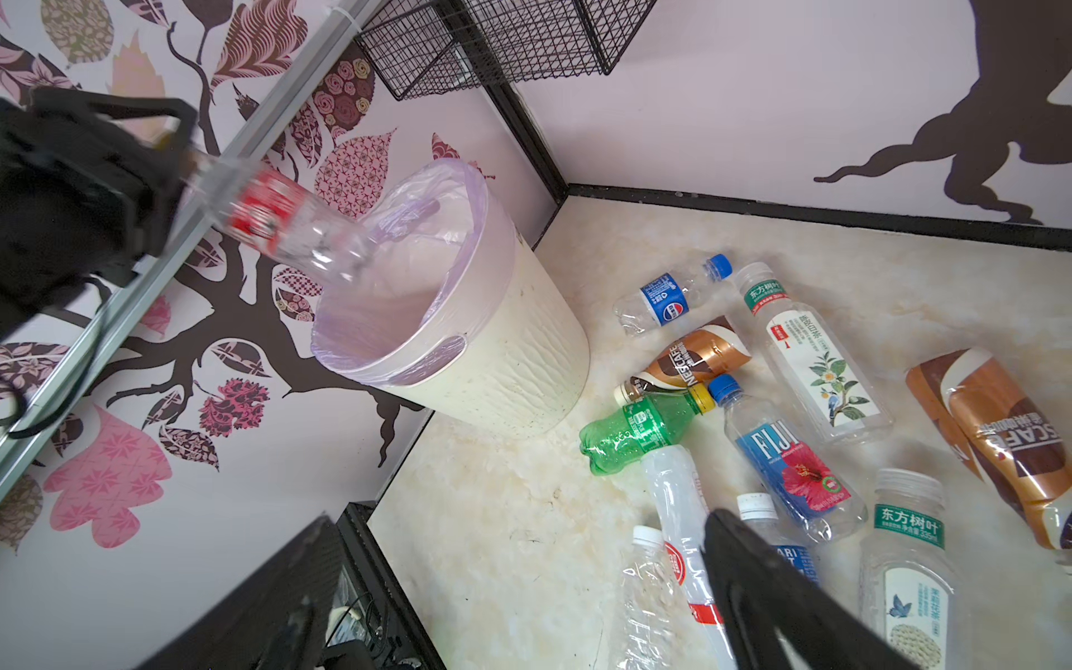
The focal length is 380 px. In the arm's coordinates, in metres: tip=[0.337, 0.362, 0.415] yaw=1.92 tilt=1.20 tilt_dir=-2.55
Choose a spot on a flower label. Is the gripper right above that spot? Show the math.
Flower label: at (798, 478)
Where the gripper would land: (731, 605)
Gap right in the image ≈ 0.091 m
Gap up in the image ≈ 0.084 m
Image right, in the arm's axes = (cos(yaw), sin(yaw)) = (cos(1.92), sin(1.92)) = (-0.342, 0.940)
Image up, in the arm's axes = (-sin(yaw), cos(yaw)) = (-0.940, -0.342)
Move = gap right * image right + gap up * image up = 0.091 * (-0.342, 0.940) + 0.084 * (-0.940, -0.342) = (-0.110, 0.057) m
New position = tip + move = (0.337, 0.362) + (-0.110, 0.057) = (0.227, 0.419) m
Length of the move = sqrt((-0.110)^2 + 0.057^2) = 0.124 m
Lined up (within 0.02 m)? 0.124 >= 0.02, so no
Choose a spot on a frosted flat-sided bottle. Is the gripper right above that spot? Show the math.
Frosted flat-sided bottle: at (813, 364)
Where the gripper would land: (731, 605)
Gap right in the image ≈ 0.140 m
Gap up in the image ≈ 0.174 m
Image right, in the arm's axes = (cos(yaw), sin(yaw)) = (cos(1.92), sin(1.92)) = (-0.342, 0.940)
Image up, in the arm's axes = (-sin(yaw), cos(yaw)) = (-0.940, -0.342)
Move = gap right * image right + gap up * image up = 0.140 * (-0.342, 0.940) + 0.174 * (-0.940, -0.342) = (-0.211, 0.072) m
New position = tip + move = (0.337, 0.362) + (-0.211, 0.072) = (0.126, 0.434) m
Length of the move = sqrt((-0.211)^2 + 0.072^2) = 0.223 m
Lined up (within 0.02 m)? 0.223 >= 0.02, so no
